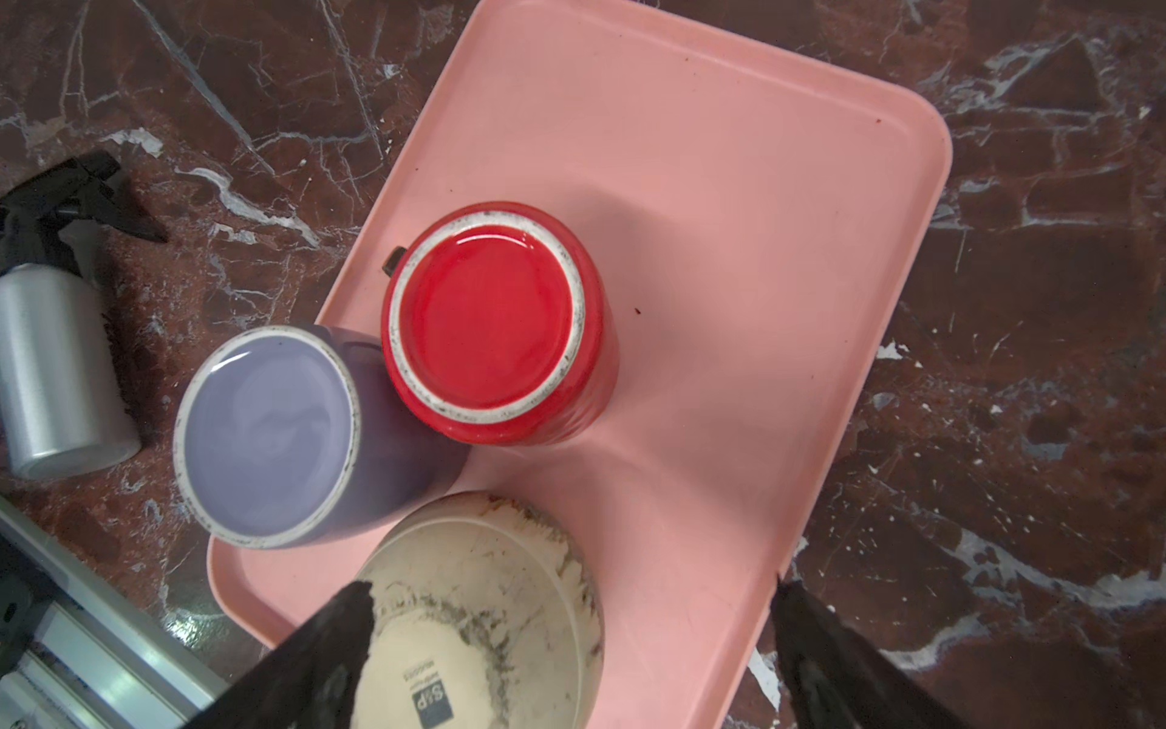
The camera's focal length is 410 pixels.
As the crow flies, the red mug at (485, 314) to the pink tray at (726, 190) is 6 in.
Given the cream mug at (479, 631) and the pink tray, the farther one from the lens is the pink tray.
